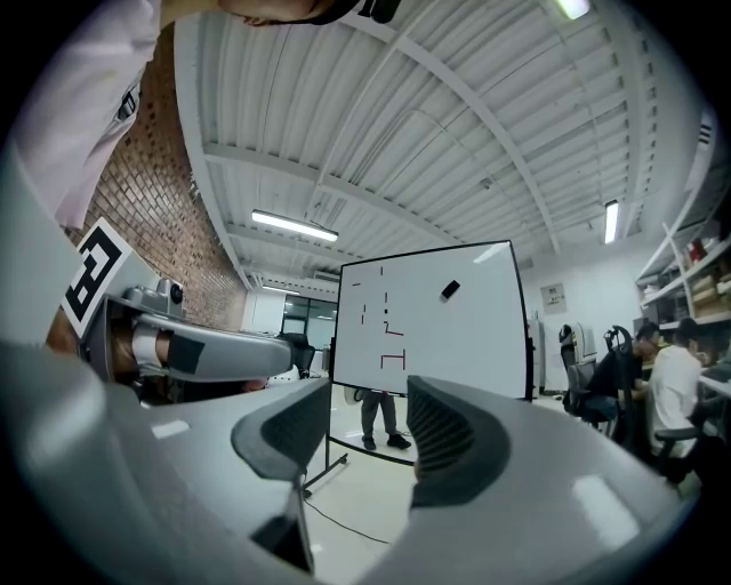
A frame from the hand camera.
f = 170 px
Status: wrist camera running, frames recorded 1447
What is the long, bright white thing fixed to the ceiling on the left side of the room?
It is a ceiling light.
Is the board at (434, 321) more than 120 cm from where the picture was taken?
nope
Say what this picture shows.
It is a wide fisheye view past a gripper's open jaws towards a marked whiteboard in a workshop or office, with people nearby.
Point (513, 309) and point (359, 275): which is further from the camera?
point (359, 275)
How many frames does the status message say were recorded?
The status message says 1447 frames were recorded.
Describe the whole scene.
A gripper with two dark ridged fingers points into a bright indoor workspace with a white ribbed ceiling and a brick wall on the left. A whiteboard with red and dark marks stands in the middle, and someone's legs show beneath it. On the right, people sit near shelves and a desk.
